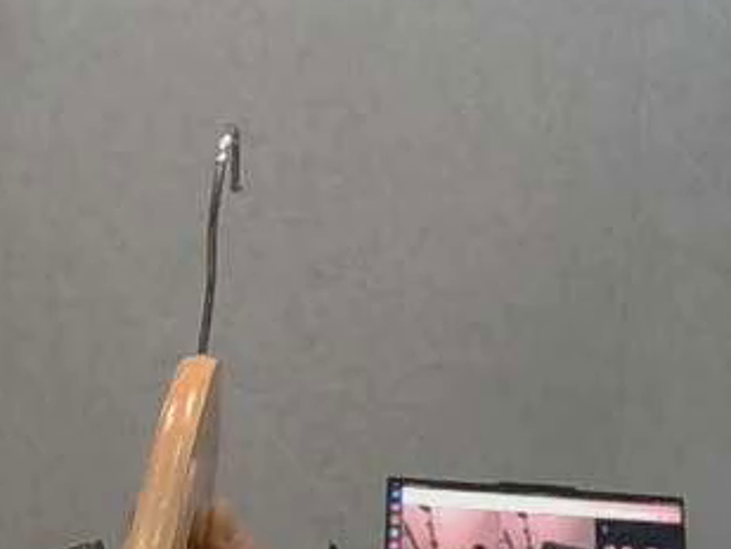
The distance from the surface at (100, 394) to the surface at (507, 159) is 63cm.
Taking depth into account, the surface at (559, 29) and the surface at (519, 341) are 42cm apart.
When the surface at (519, 341) and the surface at (677, 521) are compared by camera distance, the farther is the surface at (519, 341).
